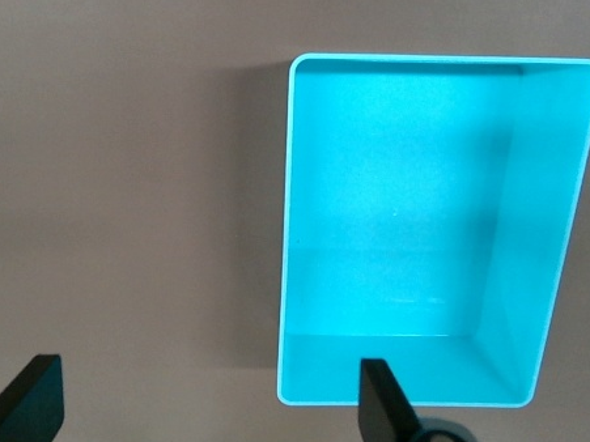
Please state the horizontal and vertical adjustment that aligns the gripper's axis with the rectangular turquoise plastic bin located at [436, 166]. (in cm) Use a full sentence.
The sideways and vertical offset from the gripper's axis to the rectangular turquoise plastic bin located at [436, 166] is 20.0 cm right and 3.8 cm up.

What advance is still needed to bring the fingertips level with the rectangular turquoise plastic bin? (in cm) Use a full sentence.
The gripper's remaining advance to be level with the rectangular turquoise plastic bin is 34.3 cm.

